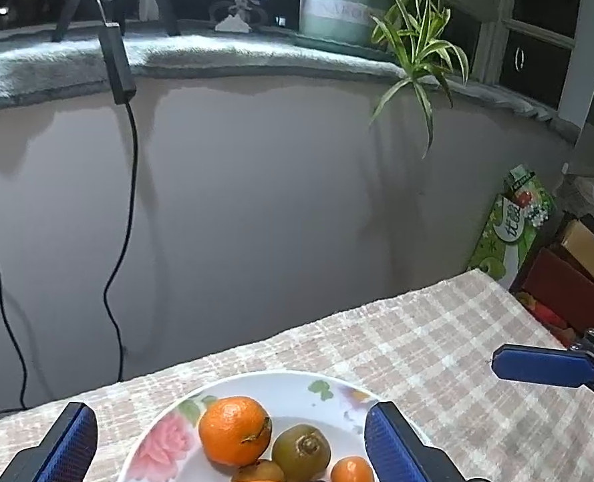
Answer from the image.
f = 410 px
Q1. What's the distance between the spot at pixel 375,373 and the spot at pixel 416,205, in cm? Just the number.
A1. 40.9

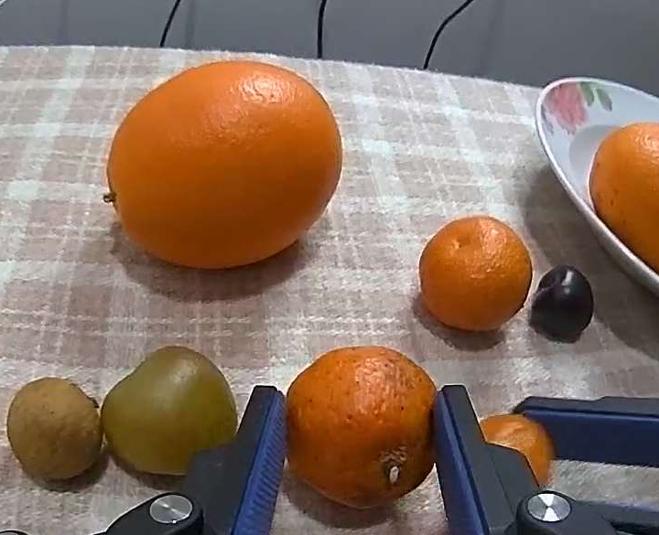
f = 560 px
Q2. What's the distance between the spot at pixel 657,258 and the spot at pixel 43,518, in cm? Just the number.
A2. 22.3

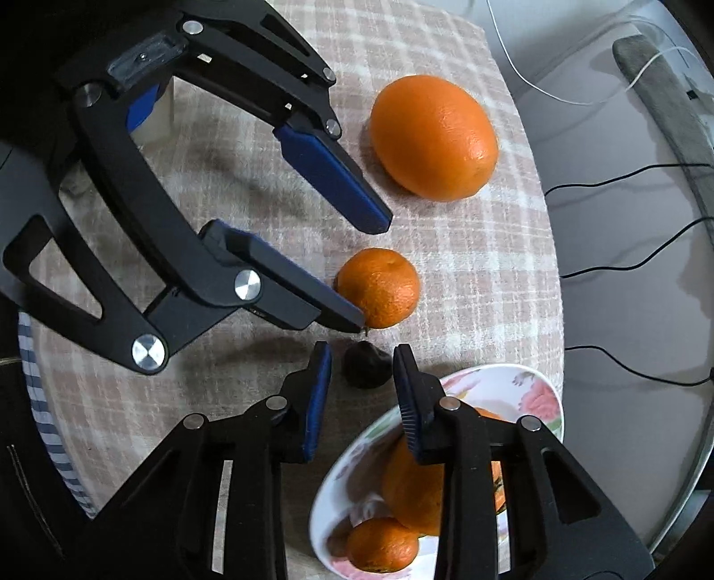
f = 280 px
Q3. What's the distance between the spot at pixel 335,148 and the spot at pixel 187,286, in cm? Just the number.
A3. 6.9

